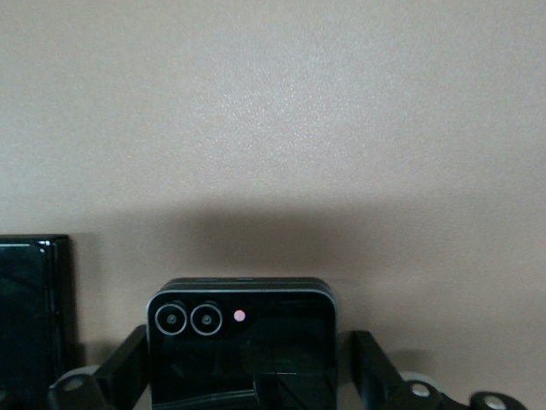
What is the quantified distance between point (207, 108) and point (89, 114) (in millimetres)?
47

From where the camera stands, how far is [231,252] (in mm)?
139

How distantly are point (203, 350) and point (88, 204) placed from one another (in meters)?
0.074

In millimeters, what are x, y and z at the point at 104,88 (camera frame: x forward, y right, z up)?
(135, -66, 46)

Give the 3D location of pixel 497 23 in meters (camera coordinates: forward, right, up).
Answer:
(0.128, 0.085, 0.069)

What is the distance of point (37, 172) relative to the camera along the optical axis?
13.9 cm

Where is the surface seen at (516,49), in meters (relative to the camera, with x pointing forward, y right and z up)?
(0.128, 0.092, 0.059)

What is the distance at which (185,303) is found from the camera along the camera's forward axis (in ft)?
0.410

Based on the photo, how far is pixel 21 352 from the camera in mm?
135

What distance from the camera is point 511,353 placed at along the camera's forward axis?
13.8 cm

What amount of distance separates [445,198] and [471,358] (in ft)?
0.222

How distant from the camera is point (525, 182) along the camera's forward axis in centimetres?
13.2

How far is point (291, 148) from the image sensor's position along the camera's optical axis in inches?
5.29

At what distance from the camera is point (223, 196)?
137 mm

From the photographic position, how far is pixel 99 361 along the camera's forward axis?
0.145 metres

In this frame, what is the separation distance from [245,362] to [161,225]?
0.204 ft

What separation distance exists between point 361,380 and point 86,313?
0.116 metres

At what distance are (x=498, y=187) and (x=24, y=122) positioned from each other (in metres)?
0.191
